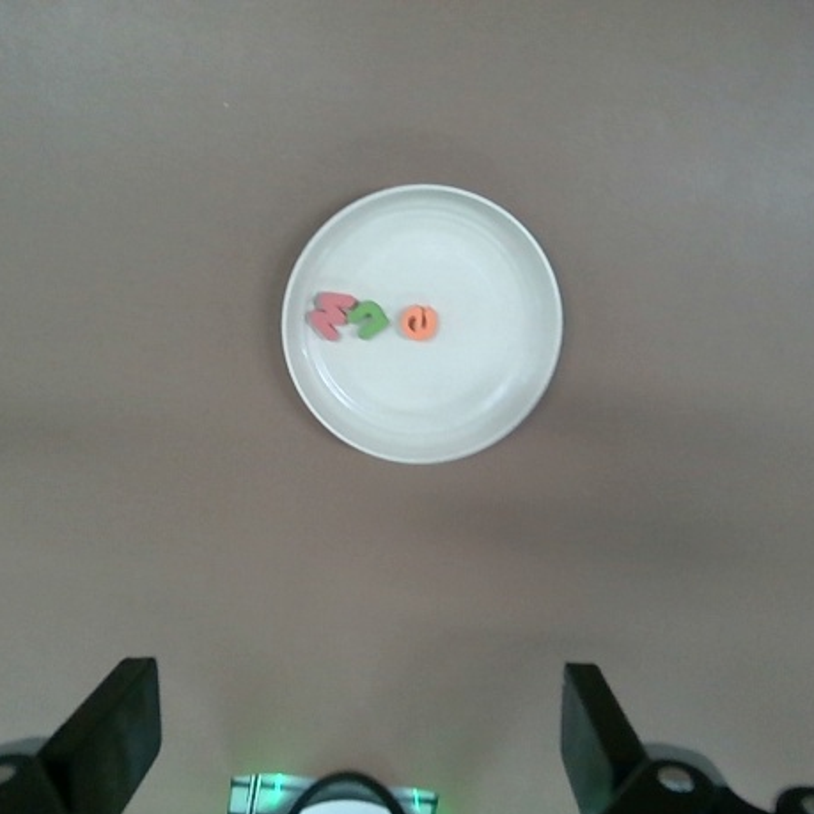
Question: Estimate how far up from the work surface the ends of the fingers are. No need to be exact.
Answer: The tool tip's height over the work surface is 37 cm.

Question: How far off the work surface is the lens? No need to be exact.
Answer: The camera is 51 cm above the work surface.

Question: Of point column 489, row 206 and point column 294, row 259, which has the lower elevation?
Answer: Of point column 489, row 206 and point column 294, row 259, point column 294, row 259 is lower.

